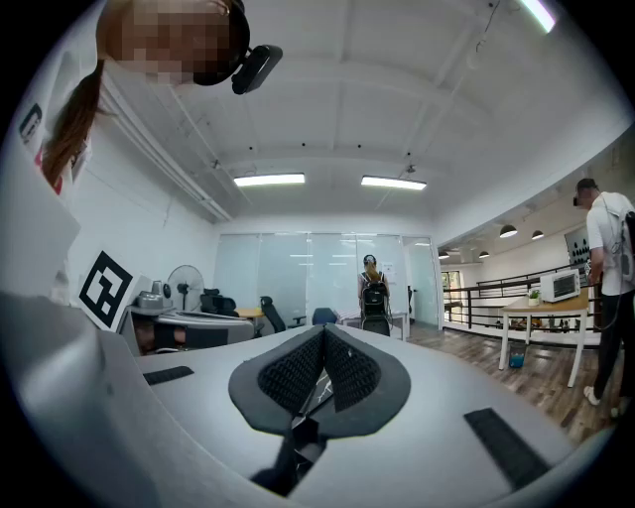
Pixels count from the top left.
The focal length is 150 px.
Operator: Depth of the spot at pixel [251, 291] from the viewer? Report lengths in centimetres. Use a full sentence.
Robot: The estimated depth of the spot at pixel [251, 291] from the camera is 292 centimetres.
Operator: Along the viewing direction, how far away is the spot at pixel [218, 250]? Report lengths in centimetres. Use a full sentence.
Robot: From the viewpoint of this photo, the spot at pixel [218, 250] is 311 centimetres away.
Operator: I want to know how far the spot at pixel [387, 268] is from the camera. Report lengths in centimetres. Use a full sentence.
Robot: The distance from the camera to the spot at pixel [387, 268] is 315 centimetres.
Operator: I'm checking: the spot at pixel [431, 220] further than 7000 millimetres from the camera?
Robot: no
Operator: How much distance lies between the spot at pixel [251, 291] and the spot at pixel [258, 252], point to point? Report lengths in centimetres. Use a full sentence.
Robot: In the real scene, the spot at pixel [251, 291] and the spot at pixel [258, 252] are separated by 85 centimetres, point to point.
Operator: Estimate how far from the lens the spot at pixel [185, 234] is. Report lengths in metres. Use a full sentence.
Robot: The spot at pixel [185, 234] is at a depth of 2.29 metres.
